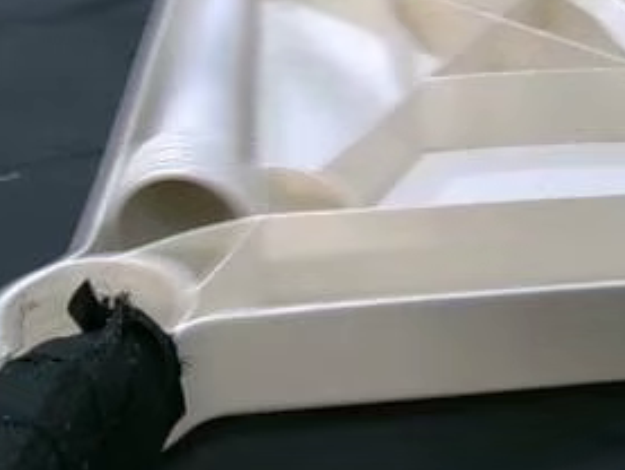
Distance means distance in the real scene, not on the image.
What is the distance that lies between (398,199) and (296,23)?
0.707 ft

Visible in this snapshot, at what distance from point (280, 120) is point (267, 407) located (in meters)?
0.181

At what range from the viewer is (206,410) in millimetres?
245

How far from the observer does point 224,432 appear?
25.0 centimetres

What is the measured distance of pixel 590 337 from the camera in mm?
234

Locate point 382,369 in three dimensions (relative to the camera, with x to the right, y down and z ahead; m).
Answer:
(0.018, 0.035, 0.238)

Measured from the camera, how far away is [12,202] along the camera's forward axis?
0.388 m

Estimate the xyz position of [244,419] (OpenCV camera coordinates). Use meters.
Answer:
(-0.018, 0.050, 0.253)

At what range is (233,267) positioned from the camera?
26.4 cm

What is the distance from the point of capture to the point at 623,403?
24.4 cm

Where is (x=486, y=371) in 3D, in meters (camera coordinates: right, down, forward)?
(0.046, 0.036, 0.240)

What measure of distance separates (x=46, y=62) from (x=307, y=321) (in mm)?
369

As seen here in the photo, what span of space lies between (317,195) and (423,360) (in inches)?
3.83

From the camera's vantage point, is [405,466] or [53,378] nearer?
[53,378]

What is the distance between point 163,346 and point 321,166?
237mm

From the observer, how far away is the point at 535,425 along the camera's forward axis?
0.790ft

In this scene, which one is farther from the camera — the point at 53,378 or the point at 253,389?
the point at 253,389

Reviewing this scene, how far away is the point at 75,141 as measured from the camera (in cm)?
43.8

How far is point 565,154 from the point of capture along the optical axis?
1.213ft

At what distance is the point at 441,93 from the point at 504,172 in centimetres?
4.2
